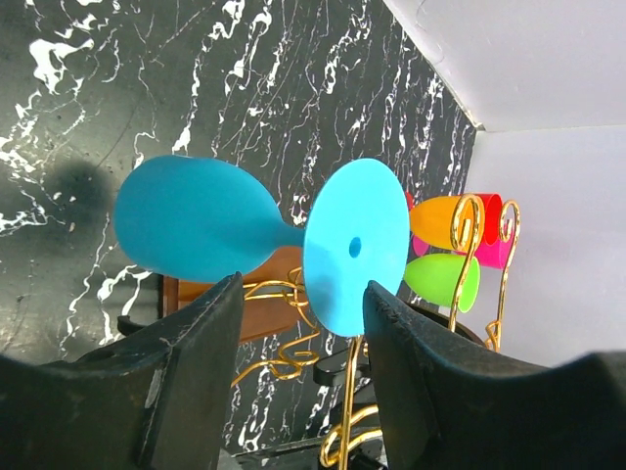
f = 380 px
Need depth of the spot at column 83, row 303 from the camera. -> 33.6 centimeters.
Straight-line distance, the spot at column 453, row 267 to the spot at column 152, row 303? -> The distance is about 39.8 centimeters.
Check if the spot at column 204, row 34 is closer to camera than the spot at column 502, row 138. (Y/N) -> Y
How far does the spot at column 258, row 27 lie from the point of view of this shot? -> Around 44.0 centimeters.
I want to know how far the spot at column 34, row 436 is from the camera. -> The camera is 4.2 centimeters from the spot at column 34, row 436.
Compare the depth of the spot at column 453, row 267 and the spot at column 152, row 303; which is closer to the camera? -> The spot at column 152, row 303 sits closer.
